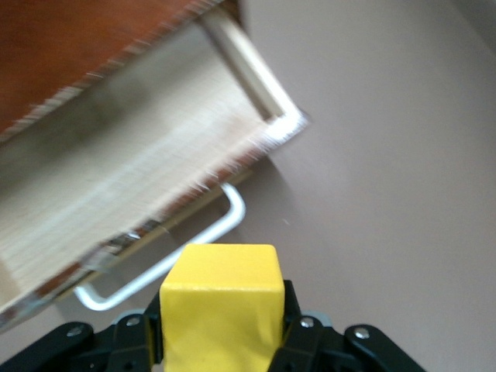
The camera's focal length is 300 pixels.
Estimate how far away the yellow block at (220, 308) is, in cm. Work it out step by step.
Physical size ≈ 4.9 cm
Edge pixels: (161, 308), (283, 308)
Size in the image = 283 - 161 = 122 px
Distance from the camera = focal length × physical size / size in the image = 300 × 4.9 / 122 = 12.0 cm
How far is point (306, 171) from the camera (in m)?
0.41
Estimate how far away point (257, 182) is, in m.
0.41
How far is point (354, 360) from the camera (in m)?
0.10
